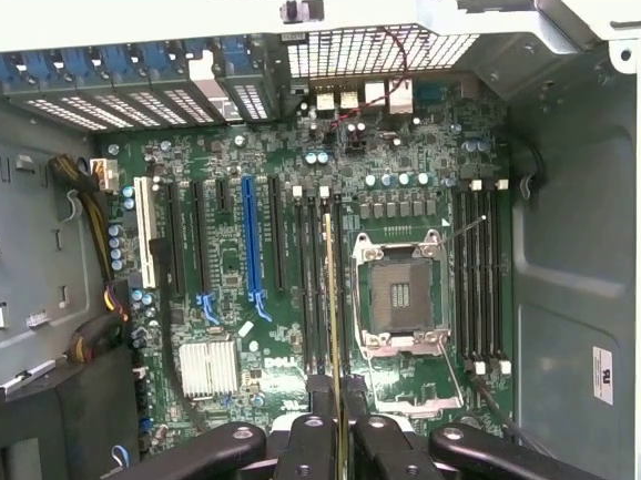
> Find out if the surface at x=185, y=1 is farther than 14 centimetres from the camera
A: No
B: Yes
B
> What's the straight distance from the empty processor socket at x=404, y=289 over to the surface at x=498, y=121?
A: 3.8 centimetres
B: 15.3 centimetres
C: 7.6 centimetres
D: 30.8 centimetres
B
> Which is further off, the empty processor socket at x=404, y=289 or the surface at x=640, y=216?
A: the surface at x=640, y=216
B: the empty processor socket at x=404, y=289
B
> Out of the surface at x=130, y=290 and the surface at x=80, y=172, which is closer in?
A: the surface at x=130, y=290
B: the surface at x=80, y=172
B
